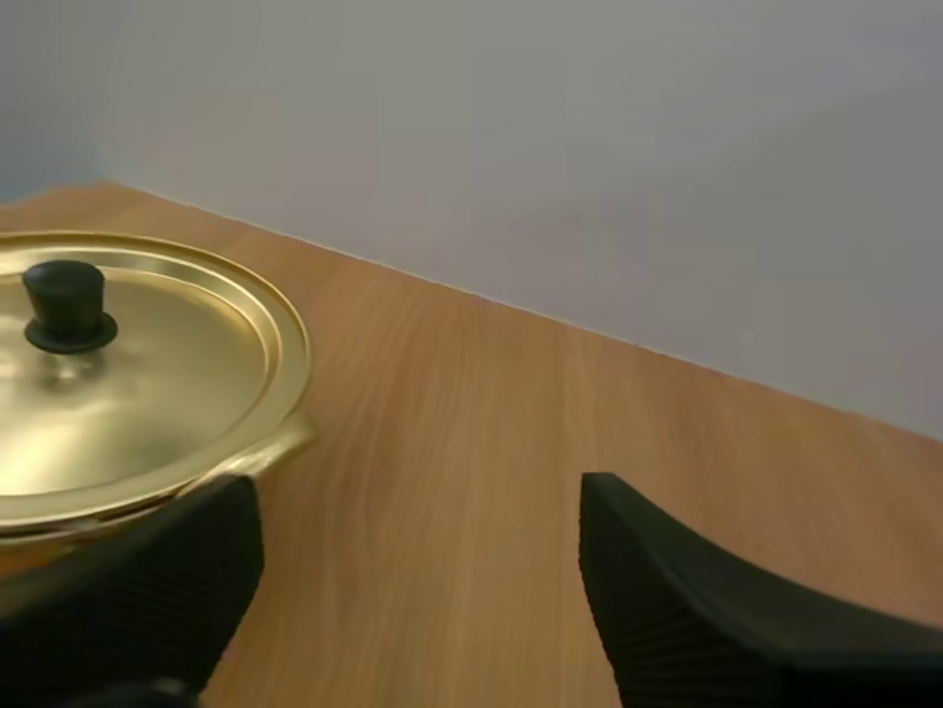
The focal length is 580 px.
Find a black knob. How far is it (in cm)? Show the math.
Pixel: (69, 306)
Edges: (67, 260), (72, 353)
Size in pixels = √((72 − 67)² + (353 − 260)²) = 93 px
True size ≈ 3.4 cm
Depth = focal length × true size ÷ size in pixels = 580 × 3.4 ÷ 93 = 21.2 cm
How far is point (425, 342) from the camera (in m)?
0.40
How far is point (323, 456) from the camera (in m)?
0.29
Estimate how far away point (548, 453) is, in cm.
34.4
